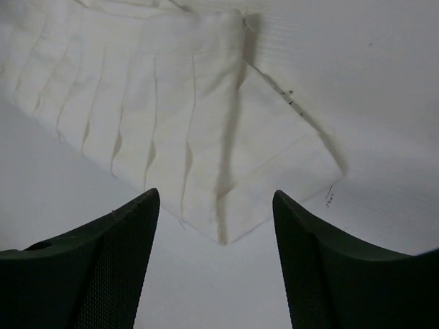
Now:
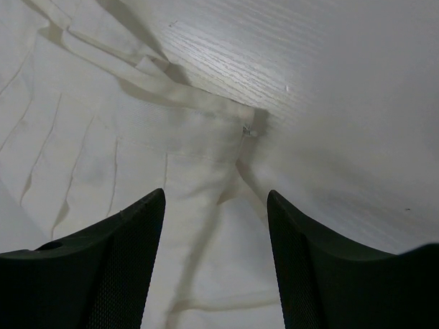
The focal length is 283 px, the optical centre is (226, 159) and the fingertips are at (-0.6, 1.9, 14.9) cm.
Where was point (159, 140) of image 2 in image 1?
[186, 45]
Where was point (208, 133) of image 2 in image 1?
[219, 28]
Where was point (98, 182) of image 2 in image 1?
[143, 103]
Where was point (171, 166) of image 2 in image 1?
[197, 65]
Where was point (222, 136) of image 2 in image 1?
[229, 28]
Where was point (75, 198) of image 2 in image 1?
[127, 126]
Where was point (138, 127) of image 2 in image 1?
[169, 40]
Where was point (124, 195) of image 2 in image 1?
[165, 106]
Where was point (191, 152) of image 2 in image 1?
[210, 47]
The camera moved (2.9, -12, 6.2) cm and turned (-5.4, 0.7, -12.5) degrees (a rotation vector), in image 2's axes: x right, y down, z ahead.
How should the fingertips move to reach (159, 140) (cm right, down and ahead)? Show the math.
Same point in image 1: (186, 45)
Lens distortion: small
Corrected for the turn = (186, 45) rotated by (5.4, -0.7, 12.5) degrees = (210, 6)
Disparity in y = 6 − 140 = -134 px
Pixels from centre = 6 − 159 = -153 px
Depth = (focal length × move down − pixels from centre × move ahead) / disparity = (283 × (-12) − (-153) × 6.2) / (-134) = (-3396 − (-948.6)) / (-134) = -2447.4 / (-134) = 18.3 cm
Right of the camera = (x − centre x) × depth / focal length = (159 − 226) × 18.3 / 283 = -4.3 cm
Down from the camera = (y − centre y) × depth / focal length = (140 − 159) × 18.3 / 283 = -1.2 cm
Offset = (right, down, depth) − fingertips = (-4.3, -1.2, 18.3) − (-0.6, 1.9, 14.9) = (-3.7, -3.1, 3.4) cm
Would the fingertips close on that exact spot? no
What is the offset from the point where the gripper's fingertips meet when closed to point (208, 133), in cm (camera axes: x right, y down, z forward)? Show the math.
Same point in image 1: (219, 28)
Lens distortion: small
Corrected for the turn = (219, 28) rotated by (5.4, -0.7, 12.5) degrees = (248, -4)
Disparity in y = -4 − 133 = -137 px
Pixels from centre = -4 − 159 = -163 px
Depth = (focal length × move down − pixels from centre × move ahead) / disparity = (283 × (-12) − (-163) × 6.2) / (-137) = (-3396 − (-1010.6)) / (-137) = -2385.4 / (-137) = 17.4 cm
Right of the camera = (x − centre x) × depth / focal length = (208 − 226) × 17.4 / 283 = -1.1 cm
Down from the camera = (y − centre y) × depth / focal length = (133 − 159) × 17.4 / 283 = -1.6 cm
Offset = (right, down, depth) − fingertips = (-1.1, -1.6, 17.4) − (-0.6, 1.9, 14.9) = (-0.5, -3.5, 2.5) cm
Would the fingertips close on that exact spot? no
